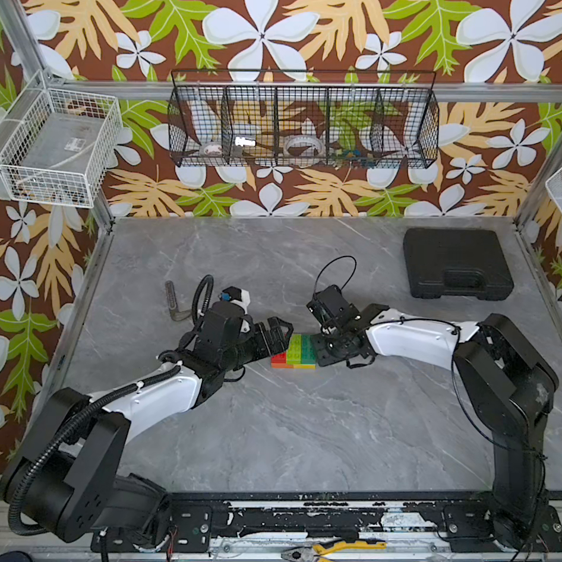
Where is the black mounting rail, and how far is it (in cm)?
(440, 521), 77.3 cm
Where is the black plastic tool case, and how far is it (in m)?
(438, 267), 1.068 m
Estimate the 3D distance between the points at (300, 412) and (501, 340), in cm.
47.9
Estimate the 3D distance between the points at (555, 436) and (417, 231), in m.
0.540
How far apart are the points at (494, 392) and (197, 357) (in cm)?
44.2
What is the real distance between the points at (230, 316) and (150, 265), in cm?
51.5
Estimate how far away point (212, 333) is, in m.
0.694
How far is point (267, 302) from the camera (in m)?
1.064
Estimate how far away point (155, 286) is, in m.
1.091
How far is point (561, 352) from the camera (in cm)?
98.4
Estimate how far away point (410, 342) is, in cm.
61.7
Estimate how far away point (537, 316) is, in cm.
104.4
